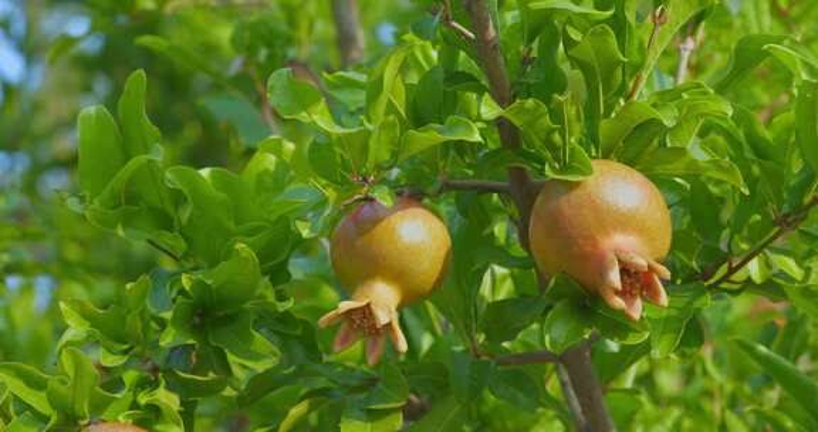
Longest side of the pomegranate at (x=384, y=270) — how long? Roughly is fine. Tell me briefly.
Answer:
Estimated 3 inches.
gripper aperture needed for the green leaf at (x=598, y=73)? Roughly is fine. Tell me briefly.
Answer:
Somewhere near 1 inch.
How wide does the pomegranate at (x=384, y=270) measure? Roughly is fine. Tell me briefly.
Answer:
Maybe 2 inches.
